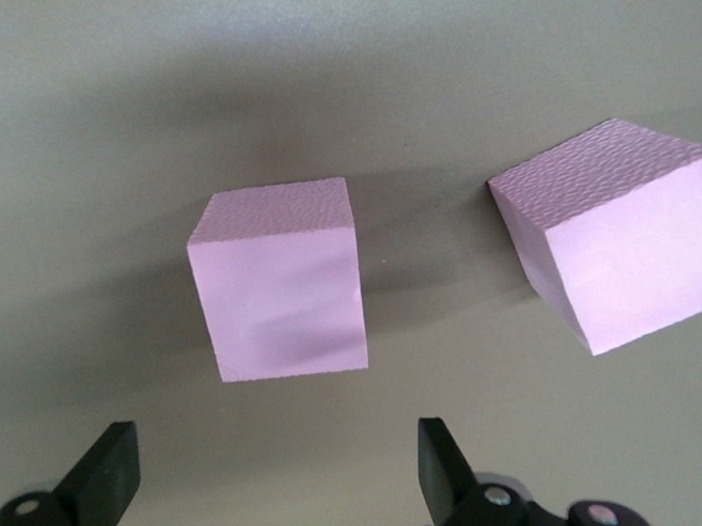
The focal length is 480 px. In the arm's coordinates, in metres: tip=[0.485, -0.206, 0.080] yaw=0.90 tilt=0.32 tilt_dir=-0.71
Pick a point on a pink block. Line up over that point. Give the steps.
Pink block: at (601, 212)
Going straight down, the gripper lands at: (283, 371)
Gap right in the picture ≈ 0.111 m
Gap up in the picture ≈ 0.065 m
Picture right, in the arm's axes = (cos(yaw), sin(yaw)) = (cos(0.90), sin(0.90)) = (0.622, 0.783)
Picture up, in the arm's axes = (-sin(yaw), cos(yaw)) = (-0.783, 0.622)
Move = gap right · picture right + gap up · picture up = 0.111 · (0.622, 0.783) + 0.065 · (-0.783, 0.622) = (0.018, 0.127) m
Goal = tip + move = (0.485, -0.206) + (0.018, 0.127) = (0.503, -0.079) m
Length of the move = √(0.018² + 0.127²) = 0.128 m
Already lined up (within 0.02 m)? 0.128 ≥ 0.02, so no
